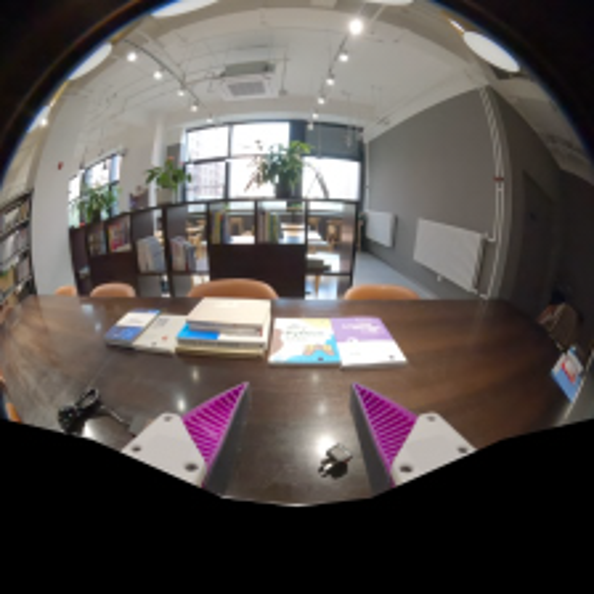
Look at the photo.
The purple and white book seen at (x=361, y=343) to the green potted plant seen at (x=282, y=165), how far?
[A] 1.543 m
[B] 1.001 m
A
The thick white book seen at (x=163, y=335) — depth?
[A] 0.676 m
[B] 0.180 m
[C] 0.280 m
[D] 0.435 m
A
